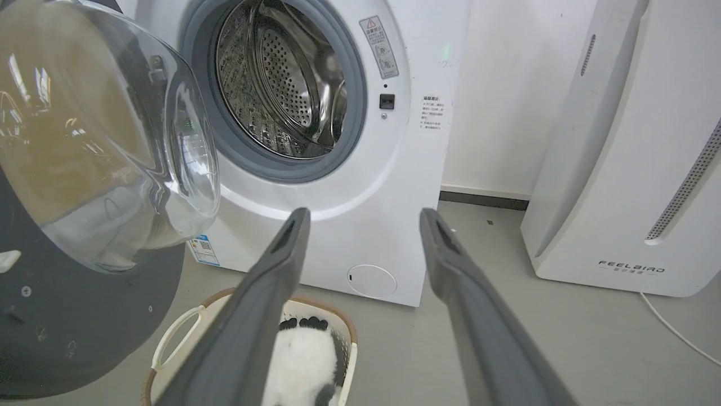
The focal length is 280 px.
Operator: Of the spot at pixel (x=290, y=86) and the spot at pixel (x=372, y=239), which is a longer way from the camera?
Robot: the spot at pixel (x=290, y=86)
Operator: Of the spot at pixel (x=474, y=232) and the spot at pixel (x=258, y=329), which is a longer way from the camera?
Robot: the spot at pixel (x=474, y=232)
Operator: Of the spot at pixel (x=532, y=166) and the spot at pixel (x=377, y=107), which is a longer way from the camera?
Robot: the spot at pixel (x=532, y=166)
Operator: What's the distance from my viewpoint to the spot at pixel (x=604, y=196)? Use cm.
Robot: 53.9 cm
Operator: Could you tell me how far apart the spot at pixel (x=258, y=329) and the spot at pixel (x=474, y=232) really are? Use cm.
Robot: 92.3 cm
